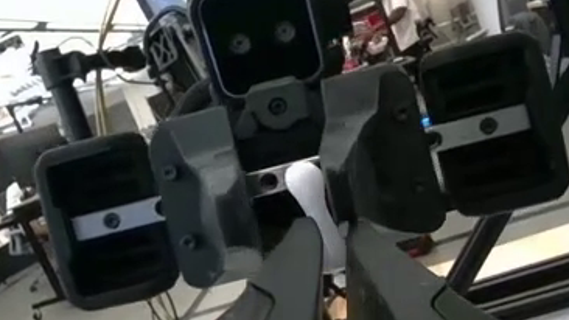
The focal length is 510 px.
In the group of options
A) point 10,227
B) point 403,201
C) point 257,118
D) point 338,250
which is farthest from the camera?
point 10,227

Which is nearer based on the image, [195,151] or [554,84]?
[195,151]

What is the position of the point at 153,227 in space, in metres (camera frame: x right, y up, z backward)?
(-0.050, -0.026, -0.191)

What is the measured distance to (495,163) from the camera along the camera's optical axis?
0.609 feet

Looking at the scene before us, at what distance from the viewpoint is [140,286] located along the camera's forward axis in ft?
0.62

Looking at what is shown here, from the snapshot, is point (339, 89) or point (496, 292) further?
point (496, 292)

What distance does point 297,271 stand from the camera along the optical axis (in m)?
0.08

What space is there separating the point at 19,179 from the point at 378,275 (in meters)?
4.47

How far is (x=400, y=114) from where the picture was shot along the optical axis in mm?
166

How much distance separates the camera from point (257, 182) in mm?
179

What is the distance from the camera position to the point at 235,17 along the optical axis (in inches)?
7.74

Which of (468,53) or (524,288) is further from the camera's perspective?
(524,288)

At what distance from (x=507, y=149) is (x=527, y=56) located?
34 millimetres

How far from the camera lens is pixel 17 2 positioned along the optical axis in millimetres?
3827

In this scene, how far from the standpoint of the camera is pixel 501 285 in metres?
0.55

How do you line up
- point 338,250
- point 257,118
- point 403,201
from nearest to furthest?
point 338,250 → point 403,201 → point 257,118

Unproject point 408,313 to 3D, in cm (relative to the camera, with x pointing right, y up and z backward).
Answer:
(1.7, -2.0, -6.7)

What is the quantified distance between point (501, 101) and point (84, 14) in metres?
4.63

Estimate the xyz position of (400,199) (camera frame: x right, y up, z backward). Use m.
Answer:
(0.038, -0.013, -0.165)

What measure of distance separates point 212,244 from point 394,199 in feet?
0.20

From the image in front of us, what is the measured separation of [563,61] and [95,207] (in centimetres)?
43.2

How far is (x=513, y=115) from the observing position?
176 mm

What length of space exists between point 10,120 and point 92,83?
14.684ft
